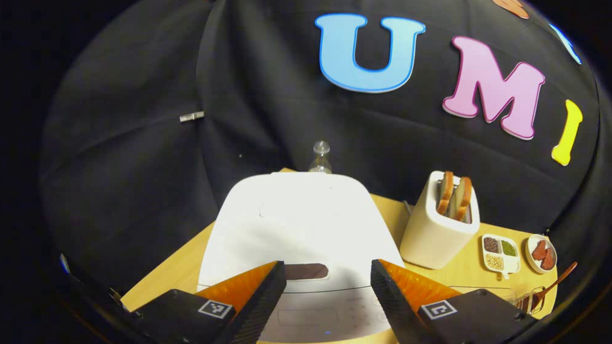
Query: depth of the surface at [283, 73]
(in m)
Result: 0.565 metres
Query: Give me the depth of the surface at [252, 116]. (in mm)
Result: 683 millimetres
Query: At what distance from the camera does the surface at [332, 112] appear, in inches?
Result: 22.2 inches
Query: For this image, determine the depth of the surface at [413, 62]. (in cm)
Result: 39.8 centimetres
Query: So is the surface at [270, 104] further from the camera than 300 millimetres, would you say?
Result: yep
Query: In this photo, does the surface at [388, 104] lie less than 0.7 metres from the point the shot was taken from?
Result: yep
